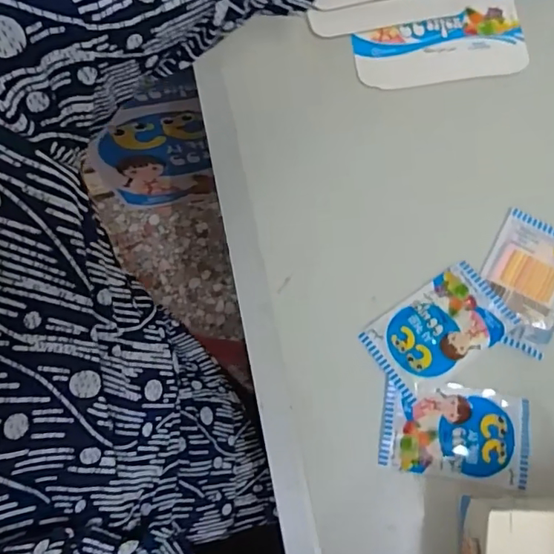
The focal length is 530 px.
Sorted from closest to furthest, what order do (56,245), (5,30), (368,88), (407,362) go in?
(5,30), (56,245), (407,362), (368,88)

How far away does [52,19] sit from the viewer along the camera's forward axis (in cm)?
21.6

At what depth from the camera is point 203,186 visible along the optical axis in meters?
1.050

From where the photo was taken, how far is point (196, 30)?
0.309m

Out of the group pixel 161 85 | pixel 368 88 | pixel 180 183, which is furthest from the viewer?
pixel 180 183

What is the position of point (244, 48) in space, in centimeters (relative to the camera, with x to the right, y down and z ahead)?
(-2.8, -19.8, 46.2)

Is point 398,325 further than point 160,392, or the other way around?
point 398,325

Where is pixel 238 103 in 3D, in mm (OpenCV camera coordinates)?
(-33, -150, 460)

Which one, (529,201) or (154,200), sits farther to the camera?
(154,200)

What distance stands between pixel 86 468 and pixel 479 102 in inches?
15.99

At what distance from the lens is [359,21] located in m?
0.469

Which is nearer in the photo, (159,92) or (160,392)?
(160,392)

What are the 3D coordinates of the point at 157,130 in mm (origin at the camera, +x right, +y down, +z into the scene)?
(-189, -233, 845)

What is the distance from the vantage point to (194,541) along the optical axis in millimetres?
421

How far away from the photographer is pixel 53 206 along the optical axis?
0.239m

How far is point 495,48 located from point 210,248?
0.725m

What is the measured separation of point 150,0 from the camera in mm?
259

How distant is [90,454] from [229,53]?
340 millimetres

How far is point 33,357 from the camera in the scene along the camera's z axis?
0.252 meters

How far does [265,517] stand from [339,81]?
1.298 ft

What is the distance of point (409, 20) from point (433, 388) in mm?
318

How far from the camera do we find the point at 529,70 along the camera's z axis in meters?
0.453

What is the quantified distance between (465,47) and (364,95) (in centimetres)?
10.0
